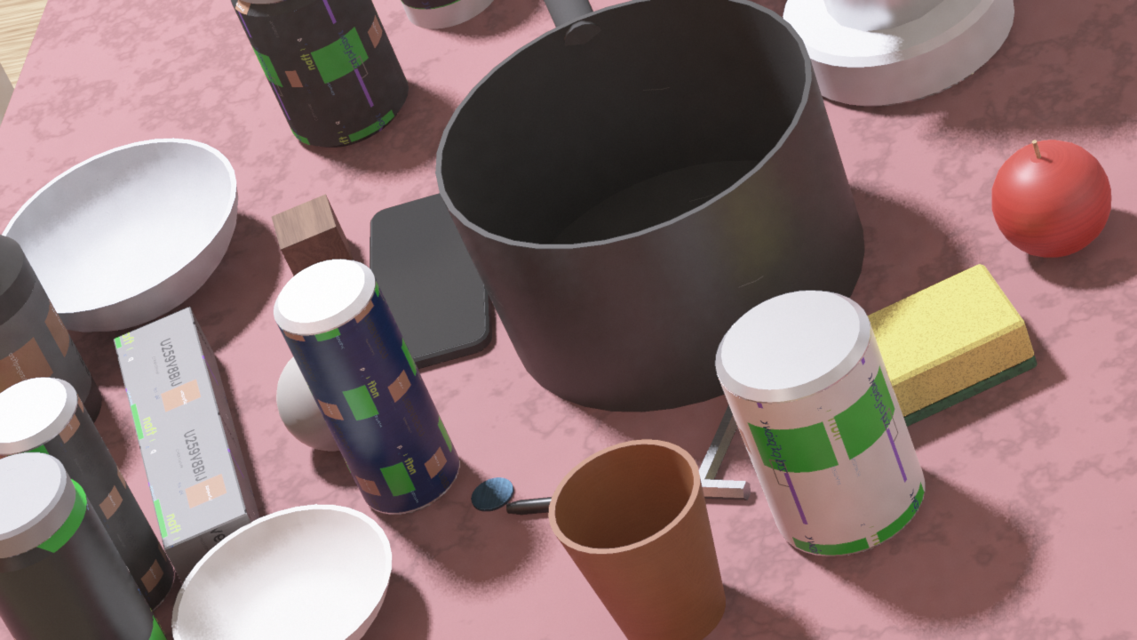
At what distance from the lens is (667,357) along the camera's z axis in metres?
1.718

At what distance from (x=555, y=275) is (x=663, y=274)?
54 mm

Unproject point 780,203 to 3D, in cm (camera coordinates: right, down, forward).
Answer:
(10.4, -5.8, 169.4)

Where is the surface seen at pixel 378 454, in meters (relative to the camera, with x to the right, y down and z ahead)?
(-0.095, 0.067, 1.715)

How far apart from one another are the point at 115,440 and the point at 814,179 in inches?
16.64

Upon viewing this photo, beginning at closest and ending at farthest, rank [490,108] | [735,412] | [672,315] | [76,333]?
1. [735,412]
2. [672,315]
3. [490,108]
4. [76,333]

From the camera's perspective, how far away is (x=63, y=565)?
63.75 inches

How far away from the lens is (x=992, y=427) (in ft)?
5.437

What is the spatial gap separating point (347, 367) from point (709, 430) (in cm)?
18.6

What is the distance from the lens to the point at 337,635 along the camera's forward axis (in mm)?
1689

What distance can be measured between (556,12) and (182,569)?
359mm

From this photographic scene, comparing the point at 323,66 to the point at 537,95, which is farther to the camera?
the point at 323,66

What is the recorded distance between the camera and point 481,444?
1769mm

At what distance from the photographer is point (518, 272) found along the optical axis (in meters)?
1.708

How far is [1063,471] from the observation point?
161.9 cm

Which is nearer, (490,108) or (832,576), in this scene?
(832,576)

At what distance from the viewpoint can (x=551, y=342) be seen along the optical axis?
5.703ft

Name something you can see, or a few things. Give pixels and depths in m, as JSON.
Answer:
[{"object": "pot", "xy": [638, 161], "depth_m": 1.877}, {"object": "phone", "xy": [429, 281], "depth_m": 1.872}]
